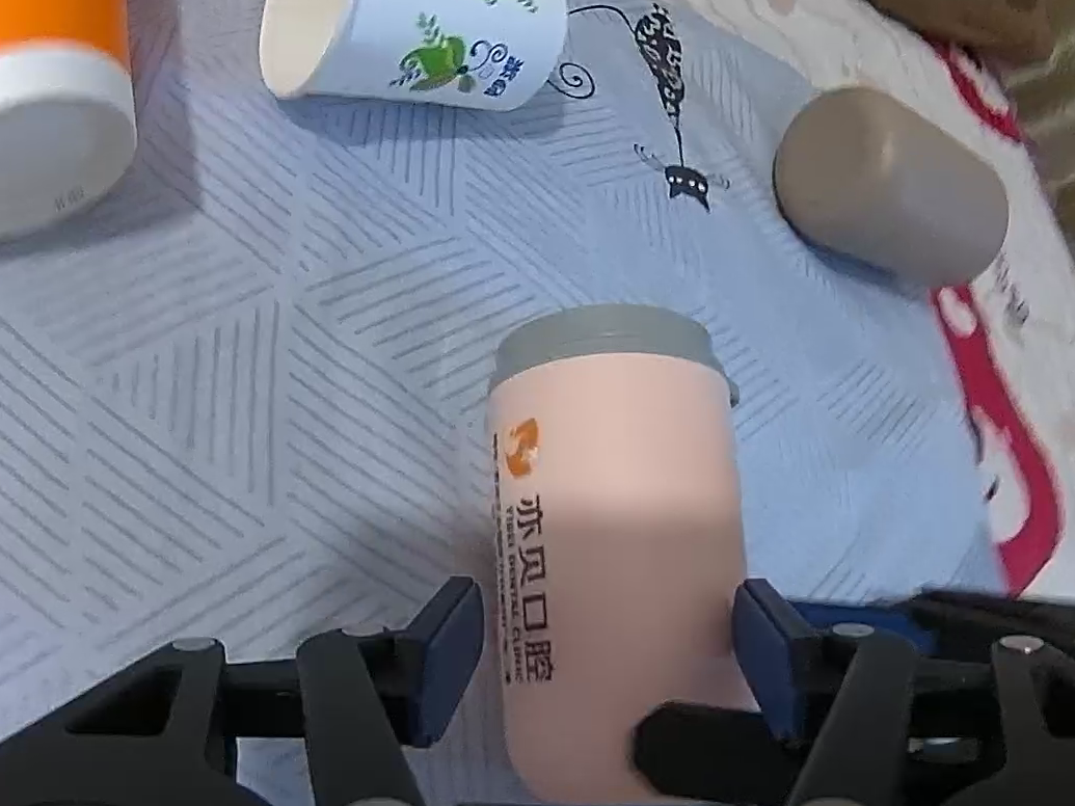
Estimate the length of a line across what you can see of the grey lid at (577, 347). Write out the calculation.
Actual span: about 5.1 cm
Endpoints: (501, 343), (715, 356)
Span in pixels = sqrt((715 - 501)^2 + (356 - 343)^2) = 214 px
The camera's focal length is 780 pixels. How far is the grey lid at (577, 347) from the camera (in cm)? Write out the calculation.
Depth = focal length * actual span / span in pixels = 780 * 5.1 / 214 = 18.6 cm
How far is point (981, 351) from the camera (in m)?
0.485
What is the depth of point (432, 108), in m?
0.244
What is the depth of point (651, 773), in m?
0.143
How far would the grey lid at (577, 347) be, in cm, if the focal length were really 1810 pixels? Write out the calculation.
Depth = focal length * actual span / span in pixels = 1810 * 5.1 / 214 = 43.1 cm
